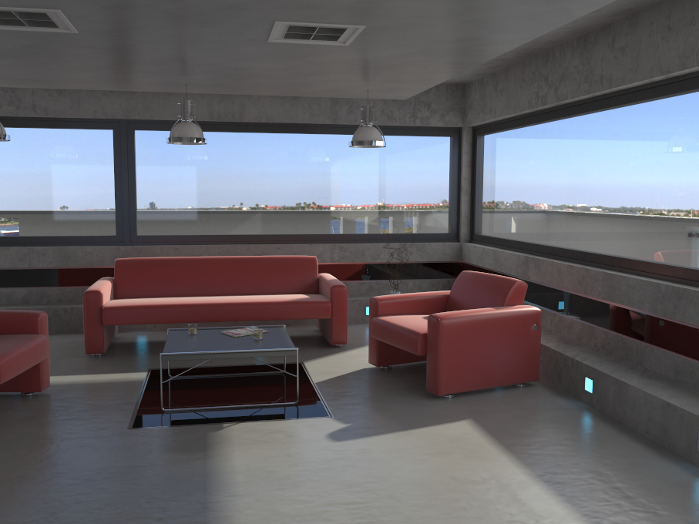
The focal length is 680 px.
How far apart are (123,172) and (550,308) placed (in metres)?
5.09

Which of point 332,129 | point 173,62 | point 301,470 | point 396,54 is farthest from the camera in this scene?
point 332,129

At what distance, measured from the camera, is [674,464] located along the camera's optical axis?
13.5 feet

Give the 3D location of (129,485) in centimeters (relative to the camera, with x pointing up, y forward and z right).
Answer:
(-123, 376, -122)

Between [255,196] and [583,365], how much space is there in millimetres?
4668

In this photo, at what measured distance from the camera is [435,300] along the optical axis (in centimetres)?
640

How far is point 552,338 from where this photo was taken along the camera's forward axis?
6217mm

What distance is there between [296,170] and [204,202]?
3.95 feet

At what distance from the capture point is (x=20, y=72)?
19.4ft

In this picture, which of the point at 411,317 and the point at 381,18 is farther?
the point at 411,317

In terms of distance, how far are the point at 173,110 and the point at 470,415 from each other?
17.0 feet

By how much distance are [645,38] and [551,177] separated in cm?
201

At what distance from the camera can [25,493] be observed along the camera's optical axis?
365 centimetres

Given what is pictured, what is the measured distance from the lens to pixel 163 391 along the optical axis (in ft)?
18.1

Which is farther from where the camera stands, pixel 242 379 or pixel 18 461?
pixel 242 379

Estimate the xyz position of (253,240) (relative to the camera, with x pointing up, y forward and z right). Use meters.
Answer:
(0.27, 8.51, -1.20)

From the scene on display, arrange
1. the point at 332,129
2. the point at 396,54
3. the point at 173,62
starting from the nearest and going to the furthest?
the point at 396,54 < the point at 173,62 < the point at 332,129

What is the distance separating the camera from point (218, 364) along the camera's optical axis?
21.0 feet

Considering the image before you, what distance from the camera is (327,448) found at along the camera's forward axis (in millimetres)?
4328

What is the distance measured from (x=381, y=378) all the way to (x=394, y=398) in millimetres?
565

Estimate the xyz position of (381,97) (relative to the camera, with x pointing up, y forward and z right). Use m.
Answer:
(1.79, 7.43, 0.34)

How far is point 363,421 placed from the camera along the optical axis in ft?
15.8

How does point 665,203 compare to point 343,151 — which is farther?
point 343,151
